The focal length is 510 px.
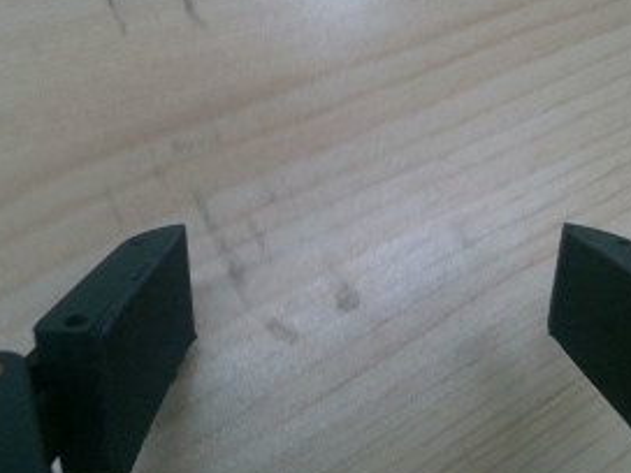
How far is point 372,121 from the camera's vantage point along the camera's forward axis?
0.144 meters

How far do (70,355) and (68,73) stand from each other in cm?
10.8

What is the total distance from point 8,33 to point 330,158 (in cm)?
10.2

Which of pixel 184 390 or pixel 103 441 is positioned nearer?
pixel 103 441

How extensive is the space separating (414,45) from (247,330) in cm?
10.4

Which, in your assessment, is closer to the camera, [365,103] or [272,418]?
[272,418]

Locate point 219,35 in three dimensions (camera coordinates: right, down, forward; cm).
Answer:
(-2.9, -6.2, 15.3)

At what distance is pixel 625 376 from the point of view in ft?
0.259

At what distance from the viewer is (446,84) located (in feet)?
0.501

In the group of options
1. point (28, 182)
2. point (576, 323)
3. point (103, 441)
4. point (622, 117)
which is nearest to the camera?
point (103, 441)

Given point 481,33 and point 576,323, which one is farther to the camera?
point 481,33

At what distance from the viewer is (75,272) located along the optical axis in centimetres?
11.9

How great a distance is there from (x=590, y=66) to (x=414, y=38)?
0.193 ft

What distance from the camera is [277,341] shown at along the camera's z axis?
0.115 meters

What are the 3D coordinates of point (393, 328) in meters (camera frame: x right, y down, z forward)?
(0.018, 0.022, 0.119)

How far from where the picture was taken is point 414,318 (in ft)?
0.395

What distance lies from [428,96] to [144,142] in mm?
83

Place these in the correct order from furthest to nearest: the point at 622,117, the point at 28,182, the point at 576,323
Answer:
the point at 622,117 → the point at 28,182 → the point at 576,323

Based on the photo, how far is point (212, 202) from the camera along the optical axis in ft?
0.424

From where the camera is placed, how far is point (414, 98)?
149 millimetres

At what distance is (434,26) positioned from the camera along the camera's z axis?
0.163m

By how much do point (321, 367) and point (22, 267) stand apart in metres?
0.073

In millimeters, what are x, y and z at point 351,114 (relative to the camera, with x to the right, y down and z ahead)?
(10, -35, 144)
